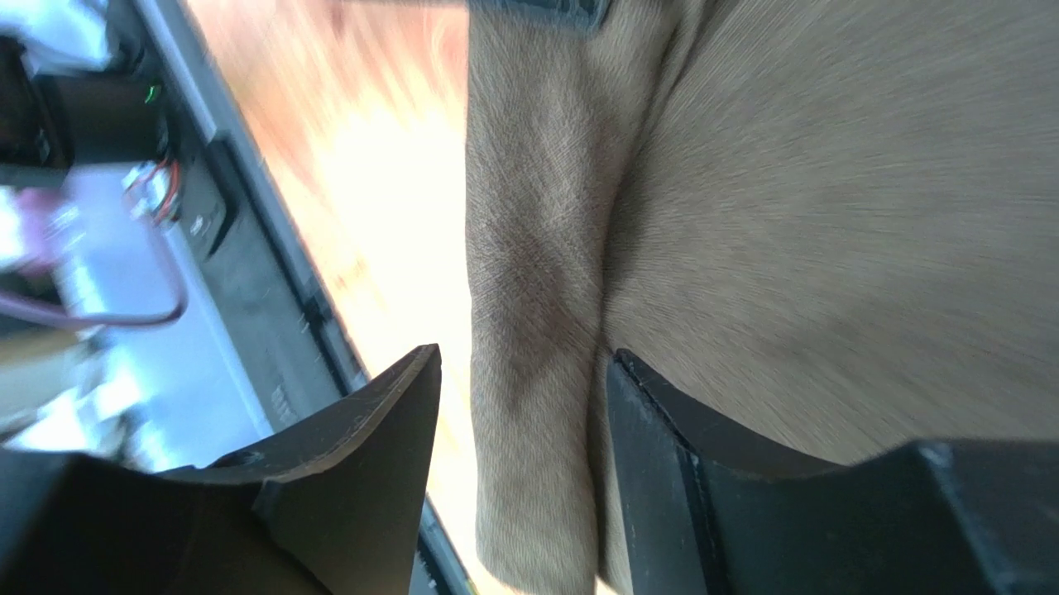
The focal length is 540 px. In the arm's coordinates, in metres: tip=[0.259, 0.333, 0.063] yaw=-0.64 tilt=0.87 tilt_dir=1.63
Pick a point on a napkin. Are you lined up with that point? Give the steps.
Napkin: pixel (541, 310)
Where the gripper would land if lowered straight down: (604, 317)
Error right in the image ≈ -0.015 m
Error up in the image ≈ 0.004 m
Image right, in the arm's axes = (cos(yaw), sin(yaw)) = (cos(-0.64), sin(-0.64)) = (0.802, -0.597)
Image up, in the arm's axes = (-sin(yaw), cos(yaw)) = (0.597, 0.802)
Move = error right × image right + error up × image up = -0.015 × (0.802, -0.597) + 0.004 × (0.597, 0.802) = (-0.010, 0.012) m
Goal = tip + move = (0.259, 0.333) + (-0.010, 0.012) = (0.249, 0.345) m
Distance to move = √((-0.010)² + 0.012²) = 0.016 m
Lined up (within 0.02 m)? 0.016 < 0.02, so yes
